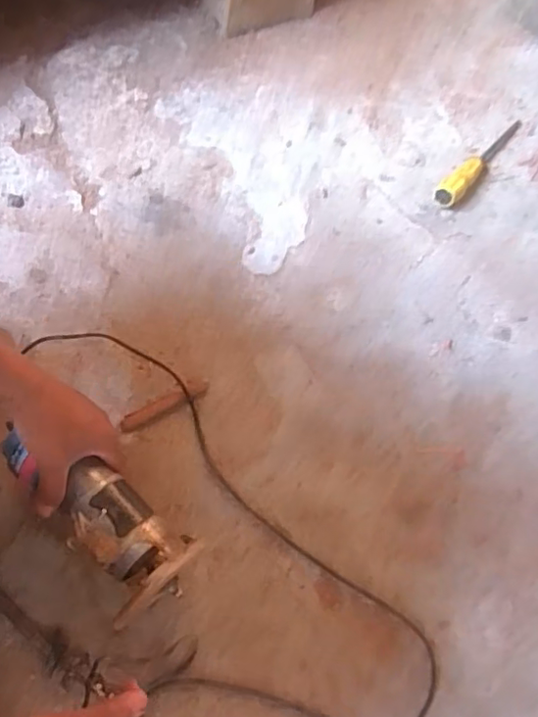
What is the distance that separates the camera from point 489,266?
2.587 feet

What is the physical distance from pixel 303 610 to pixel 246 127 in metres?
0.631

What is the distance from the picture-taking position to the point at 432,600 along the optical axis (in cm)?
58.0

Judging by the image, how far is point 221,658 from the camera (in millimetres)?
520

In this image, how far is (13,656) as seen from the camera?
48.9 cm

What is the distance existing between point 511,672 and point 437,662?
72mm

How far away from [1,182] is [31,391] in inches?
16.00

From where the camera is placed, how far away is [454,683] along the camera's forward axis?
550 mm

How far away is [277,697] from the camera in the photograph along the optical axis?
51.4 centimetres

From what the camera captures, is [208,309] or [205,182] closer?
[208,309]

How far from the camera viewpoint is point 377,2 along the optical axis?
3.249 feet

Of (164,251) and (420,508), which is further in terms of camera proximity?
(164,251)

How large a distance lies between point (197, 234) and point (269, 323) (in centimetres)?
15.3

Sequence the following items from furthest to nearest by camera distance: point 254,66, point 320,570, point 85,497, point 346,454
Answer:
point 254,66 > point 346,454 > point 320,570 > point 85,497

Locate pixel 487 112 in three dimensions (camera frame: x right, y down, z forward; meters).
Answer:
(0.297, -0.338, 0.913)

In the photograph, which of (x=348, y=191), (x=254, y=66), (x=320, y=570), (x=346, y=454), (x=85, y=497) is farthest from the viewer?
(x=254, y=66)

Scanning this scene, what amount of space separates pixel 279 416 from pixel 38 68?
0.621 m

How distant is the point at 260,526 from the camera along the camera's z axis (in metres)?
0.589

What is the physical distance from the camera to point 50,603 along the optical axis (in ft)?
1.698

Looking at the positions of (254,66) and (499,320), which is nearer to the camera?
(499,320)

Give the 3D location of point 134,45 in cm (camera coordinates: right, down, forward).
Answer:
(-20.3, -44.6, 87.6)

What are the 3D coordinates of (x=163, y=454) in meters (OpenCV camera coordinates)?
(-0.118, 0.107, 0.610)

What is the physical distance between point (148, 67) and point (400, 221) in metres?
0.422
